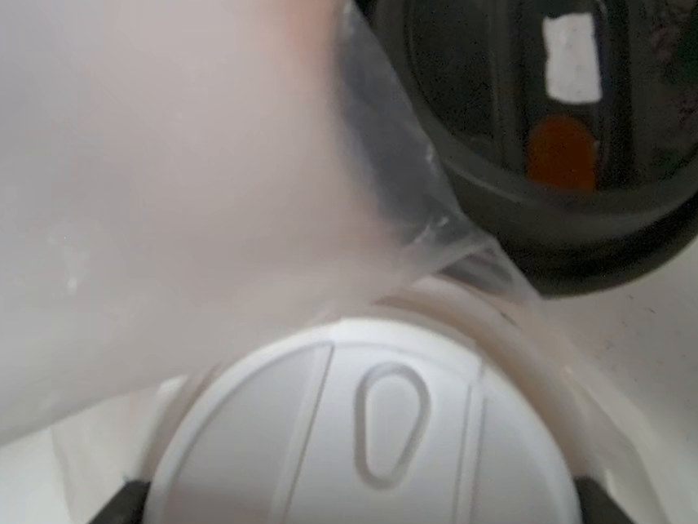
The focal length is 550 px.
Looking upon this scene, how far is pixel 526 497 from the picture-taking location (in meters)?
0.09

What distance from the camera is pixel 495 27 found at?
0.10 meters

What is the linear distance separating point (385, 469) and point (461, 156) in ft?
0.16

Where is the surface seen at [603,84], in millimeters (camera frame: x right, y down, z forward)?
(49, -32, 100)

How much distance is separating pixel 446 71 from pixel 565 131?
2.4cm

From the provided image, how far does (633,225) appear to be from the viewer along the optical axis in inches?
3.88

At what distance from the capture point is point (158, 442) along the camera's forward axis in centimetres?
9.2

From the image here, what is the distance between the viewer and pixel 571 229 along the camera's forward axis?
97 mm

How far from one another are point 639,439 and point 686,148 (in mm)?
218

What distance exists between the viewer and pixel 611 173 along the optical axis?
99 mm

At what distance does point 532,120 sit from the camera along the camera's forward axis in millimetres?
99

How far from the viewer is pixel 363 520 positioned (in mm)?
85

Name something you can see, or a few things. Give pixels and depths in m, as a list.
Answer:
- white-lidded cup [368, 415]: 0.087 m
- loose black-lidded cup [548, 75]: 0.100 m

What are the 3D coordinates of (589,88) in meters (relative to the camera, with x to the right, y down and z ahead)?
(0.046, -0.031, 0.100)
